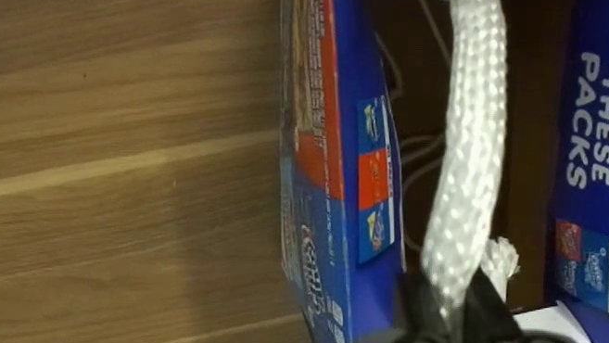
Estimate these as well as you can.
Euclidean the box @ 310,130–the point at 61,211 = 26.9 cm.
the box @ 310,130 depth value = 34.9 cm.
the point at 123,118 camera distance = 51.9 cm.
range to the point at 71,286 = 54.9 cm.
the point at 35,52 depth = 49.8 cm.
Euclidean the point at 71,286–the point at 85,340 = 5.0 cm.
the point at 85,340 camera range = 56.3 cm.
